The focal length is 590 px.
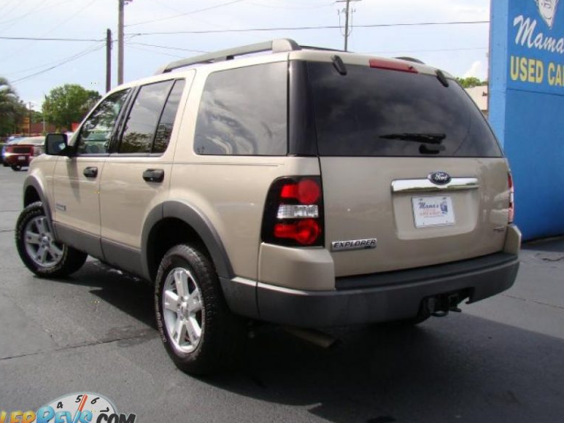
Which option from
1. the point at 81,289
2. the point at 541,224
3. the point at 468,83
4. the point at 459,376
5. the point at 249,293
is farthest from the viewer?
the point at 468,83

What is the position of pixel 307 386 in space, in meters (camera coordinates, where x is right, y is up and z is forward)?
(0.16, -1.07, 3.62)

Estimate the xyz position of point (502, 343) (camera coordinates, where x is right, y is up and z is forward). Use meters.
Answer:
(1.65, -0.99, 4.40)

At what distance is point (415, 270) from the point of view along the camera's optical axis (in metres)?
3.34

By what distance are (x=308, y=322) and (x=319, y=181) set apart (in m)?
0.72

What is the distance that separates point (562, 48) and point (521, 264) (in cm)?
382

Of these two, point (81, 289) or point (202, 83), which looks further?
point (81, 289)

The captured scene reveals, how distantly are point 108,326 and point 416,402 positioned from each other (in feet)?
8.12

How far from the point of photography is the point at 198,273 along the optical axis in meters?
3.47

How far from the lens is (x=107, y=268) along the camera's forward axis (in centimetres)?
659

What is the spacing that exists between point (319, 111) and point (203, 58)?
1481 mm

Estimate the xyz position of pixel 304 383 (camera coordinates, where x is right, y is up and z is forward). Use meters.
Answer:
(0.14, -1.07, 3.66)

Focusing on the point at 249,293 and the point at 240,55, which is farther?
the point at 240,55

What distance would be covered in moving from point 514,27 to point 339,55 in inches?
220

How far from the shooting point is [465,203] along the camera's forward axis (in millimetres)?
3602

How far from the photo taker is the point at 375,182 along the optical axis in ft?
10.4

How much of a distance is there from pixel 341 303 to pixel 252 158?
3.02ft

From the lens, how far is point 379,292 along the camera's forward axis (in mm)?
3071

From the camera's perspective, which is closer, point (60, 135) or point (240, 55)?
point (240, 55)

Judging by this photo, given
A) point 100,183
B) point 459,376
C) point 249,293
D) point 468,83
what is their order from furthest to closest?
point 468,83 → point 100,183 → point 459,376 → point 249,293

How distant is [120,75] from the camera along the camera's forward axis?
28.5 metres

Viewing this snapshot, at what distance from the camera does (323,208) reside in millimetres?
2990

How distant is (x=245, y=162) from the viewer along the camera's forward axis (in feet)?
10.7
